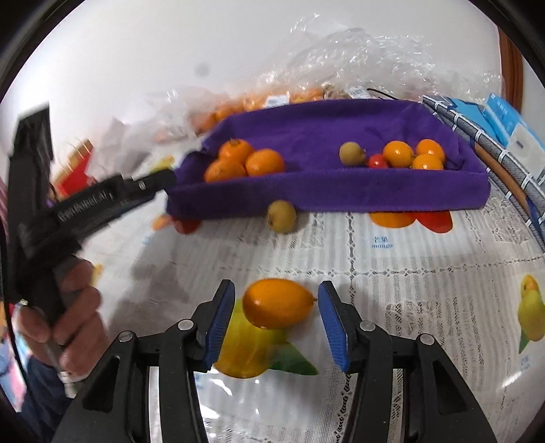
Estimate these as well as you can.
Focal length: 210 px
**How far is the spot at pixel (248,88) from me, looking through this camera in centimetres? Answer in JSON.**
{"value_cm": 40.8}

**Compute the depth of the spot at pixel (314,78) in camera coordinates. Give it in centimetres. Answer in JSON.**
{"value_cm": 34.0}

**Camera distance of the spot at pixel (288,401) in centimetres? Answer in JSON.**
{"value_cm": 9.0}

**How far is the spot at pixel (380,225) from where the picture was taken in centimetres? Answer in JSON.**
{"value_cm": 15.8}

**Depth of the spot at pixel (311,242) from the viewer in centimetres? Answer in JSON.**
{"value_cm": 16.4}

